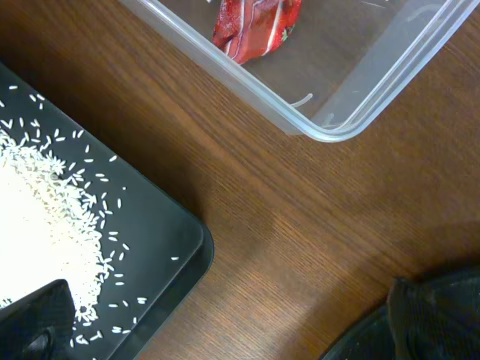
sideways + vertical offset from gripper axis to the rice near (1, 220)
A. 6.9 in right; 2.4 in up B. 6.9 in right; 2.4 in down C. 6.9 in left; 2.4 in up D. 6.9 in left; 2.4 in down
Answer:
D
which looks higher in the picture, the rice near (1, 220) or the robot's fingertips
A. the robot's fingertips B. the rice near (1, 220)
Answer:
B
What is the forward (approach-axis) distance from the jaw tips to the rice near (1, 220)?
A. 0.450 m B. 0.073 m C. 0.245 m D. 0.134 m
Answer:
D
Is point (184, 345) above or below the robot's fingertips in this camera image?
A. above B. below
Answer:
B
